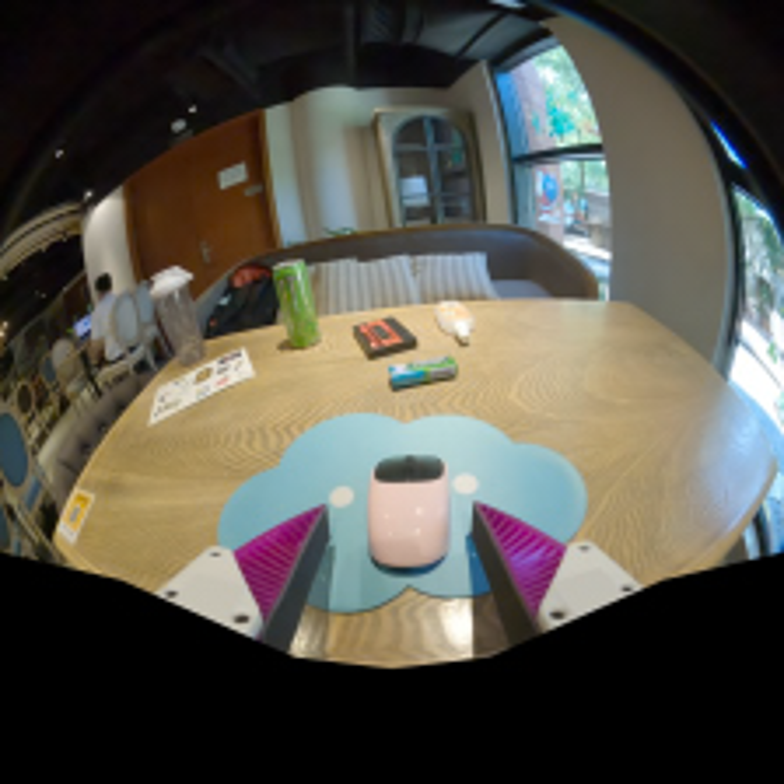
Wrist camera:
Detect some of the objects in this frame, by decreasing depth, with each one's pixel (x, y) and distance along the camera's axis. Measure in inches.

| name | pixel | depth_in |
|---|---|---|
| brown leather sofa | [512, 253] | 51.8 |
| striped pillow | [390, 281] | 48.2 |
| striped pillow | [341, 285] | 48.2 |
| striped pillow | [460, 274] | 47.2 |
| white sticker sheet | [229, 369] | 19.3 |
| white plastic bottle | [453, 316] | 19.2 |
| clear plastic cup | [169, 292] | 17.9 |
| green can | [292, 281] | 17.6 |
| blue cloud-shaped mat | [334, 460] | 11.1 |
| pink computer mouse | [407, 498] | 7.8 |

